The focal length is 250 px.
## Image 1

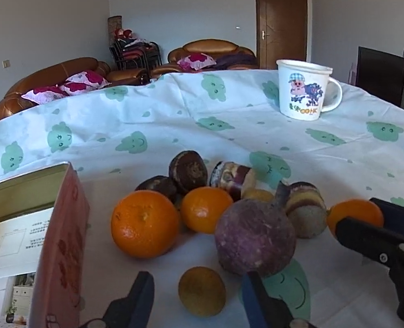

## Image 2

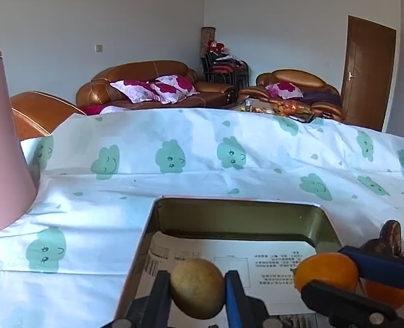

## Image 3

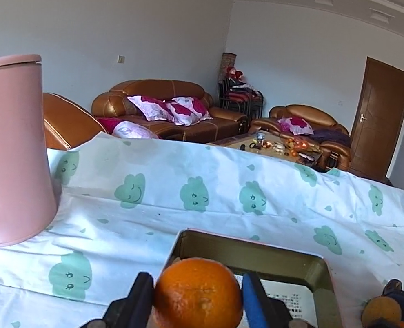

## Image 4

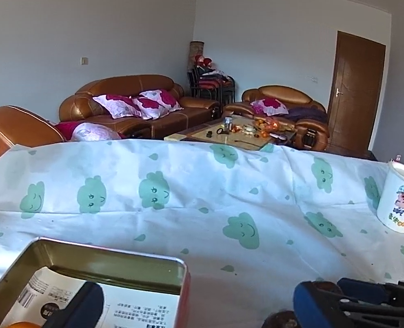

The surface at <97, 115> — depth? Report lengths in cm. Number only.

231.5

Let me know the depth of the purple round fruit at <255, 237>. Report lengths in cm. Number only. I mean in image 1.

12.6

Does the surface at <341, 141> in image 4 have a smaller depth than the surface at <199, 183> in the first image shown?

No

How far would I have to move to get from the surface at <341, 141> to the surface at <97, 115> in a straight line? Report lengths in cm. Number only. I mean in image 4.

382.7

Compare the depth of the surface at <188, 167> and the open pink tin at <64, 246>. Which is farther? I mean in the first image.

surface at <188, 167>

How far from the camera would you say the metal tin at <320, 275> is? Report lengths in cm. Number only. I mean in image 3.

20.8

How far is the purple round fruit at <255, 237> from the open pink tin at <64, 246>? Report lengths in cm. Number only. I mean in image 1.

11.8

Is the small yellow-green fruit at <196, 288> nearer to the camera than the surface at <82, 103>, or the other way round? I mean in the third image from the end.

small yellow-green fruit at <196, 288>

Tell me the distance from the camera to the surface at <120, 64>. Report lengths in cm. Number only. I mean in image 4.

304.0

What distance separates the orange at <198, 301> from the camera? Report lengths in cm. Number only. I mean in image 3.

9.7

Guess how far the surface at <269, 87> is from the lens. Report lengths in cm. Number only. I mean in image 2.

351.7

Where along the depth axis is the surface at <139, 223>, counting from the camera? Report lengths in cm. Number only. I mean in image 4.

29.4

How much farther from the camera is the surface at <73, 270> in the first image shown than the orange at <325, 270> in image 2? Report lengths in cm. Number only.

2.4

